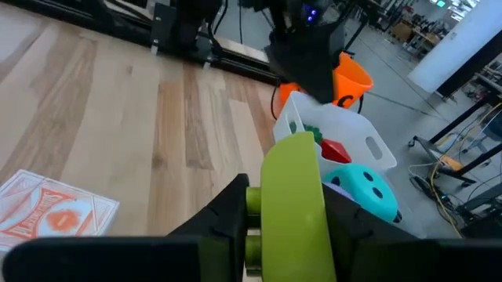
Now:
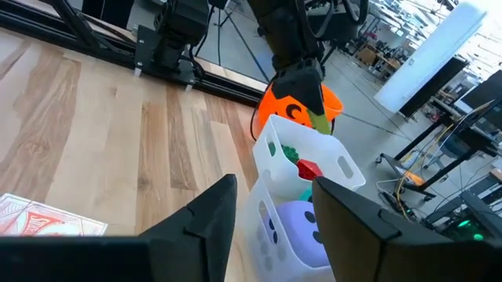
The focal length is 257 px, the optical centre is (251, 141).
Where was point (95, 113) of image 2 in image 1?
[111, 91]
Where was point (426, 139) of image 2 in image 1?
[467, 120]
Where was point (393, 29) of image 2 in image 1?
[433, 0]
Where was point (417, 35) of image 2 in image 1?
[462, 5]
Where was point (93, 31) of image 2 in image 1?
[110, 10]
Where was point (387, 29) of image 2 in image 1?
[425, 0]
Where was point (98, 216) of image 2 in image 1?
[111, 194]
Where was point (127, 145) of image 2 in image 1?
[142, 123]
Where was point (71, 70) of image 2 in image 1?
[88, 49]
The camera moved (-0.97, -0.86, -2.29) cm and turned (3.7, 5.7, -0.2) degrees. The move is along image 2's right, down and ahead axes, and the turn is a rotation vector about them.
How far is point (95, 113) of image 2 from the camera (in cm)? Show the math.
In image 1: (111, 91)
Lens distortion: small
Without the rotation = (111, 91) rotated by (-3.7, -5.7, 0.2) degrees = (78, 105)
Parallax in x = 78 − 95 = -17 px
Pixels from centre = 78 − 251 = -173 px
Depth = (focal length × move right − pixels from centre × move ahead) ÷ parallax = (257 × (-0.97) − (-173) × (-2.29)) ÷ (-17) = (-249.29 − 396.17) ÷ (-17) = -645.46 ÷ (-17) = 38.0 cm
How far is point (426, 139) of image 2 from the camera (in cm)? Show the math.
In image 1: (467, 120)
Lens distortion: small
Without the rotation = (467, 120) rotated by (-3.7, -5.7, 0.2) degrees = (426, 138)
Parallax in y = 138 − 139 = -1 px, too small to triangulate
Depth ≈ 339.6 cm
